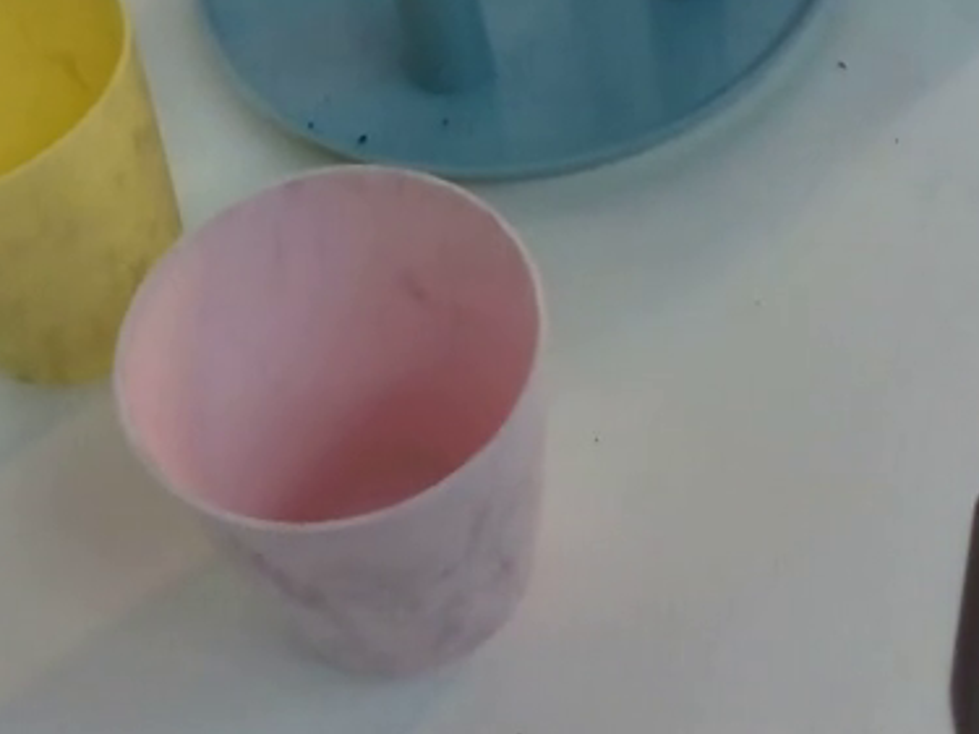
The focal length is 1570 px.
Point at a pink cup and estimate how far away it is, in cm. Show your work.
Position in the image: (327, 356)
Endpoints: (214, 218), (529, 570)
Apparent span = √((529 − 214)² + (570 − 218)²) = 472 px
Physical span ≈ 9.6 cm
Distance from the camera = focal length × physical span ÷ apparent span = 1570 × 9.6 ÷ 472 = 31.9 cm
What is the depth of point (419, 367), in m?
0.34
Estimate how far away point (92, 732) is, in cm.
33.8
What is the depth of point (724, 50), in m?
0.43
